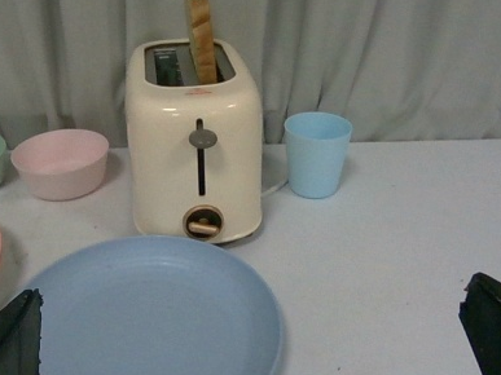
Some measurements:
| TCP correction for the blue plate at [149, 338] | left: 4.2 centimeters and down: 25.8 centimeters |
